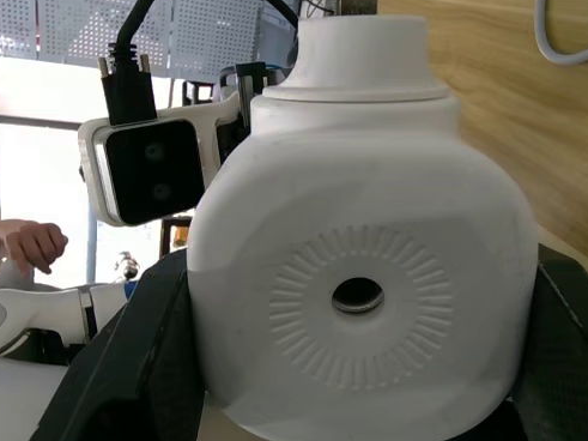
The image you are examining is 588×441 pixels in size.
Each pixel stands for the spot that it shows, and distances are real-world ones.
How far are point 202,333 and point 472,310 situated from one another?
0.148 feet

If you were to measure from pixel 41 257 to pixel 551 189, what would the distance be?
888 millimetres

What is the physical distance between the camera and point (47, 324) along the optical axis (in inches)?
14.56

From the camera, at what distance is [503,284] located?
73mm

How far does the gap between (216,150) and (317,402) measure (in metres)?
0.167

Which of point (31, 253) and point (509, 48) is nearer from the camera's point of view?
point (509, 48)

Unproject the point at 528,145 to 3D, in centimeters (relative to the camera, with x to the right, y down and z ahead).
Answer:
(18.6, -5.9, 35.6)

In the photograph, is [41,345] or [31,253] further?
[31,253]

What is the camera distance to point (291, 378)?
3.23 inches

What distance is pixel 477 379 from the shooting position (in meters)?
0.080

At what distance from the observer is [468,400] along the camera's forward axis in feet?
0.269

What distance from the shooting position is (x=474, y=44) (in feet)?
1.381

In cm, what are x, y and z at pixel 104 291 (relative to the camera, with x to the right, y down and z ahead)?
(-16.2, 6.1, 40.4)

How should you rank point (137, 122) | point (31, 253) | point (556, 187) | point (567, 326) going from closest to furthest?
point (567, 326)
point (137, 122)
point (556, 187)
point (31, 253)

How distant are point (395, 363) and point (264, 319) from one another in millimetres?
24

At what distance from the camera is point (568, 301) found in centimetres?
6.8

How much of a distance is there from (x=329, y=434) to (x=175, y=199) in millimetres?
160

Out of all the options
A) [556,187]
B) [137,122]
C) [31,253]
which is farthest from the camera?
[31,253]

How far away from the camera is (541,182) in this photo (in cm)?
34.3

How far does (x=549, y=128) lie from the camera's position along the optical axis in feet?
1.109

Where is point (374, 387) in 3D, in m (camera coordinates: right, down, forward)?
(0.014, 0.029, 0.082)

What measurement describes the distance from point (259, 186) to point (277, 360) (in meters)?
0.031

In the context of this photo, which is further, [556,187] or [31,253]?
[31,253]
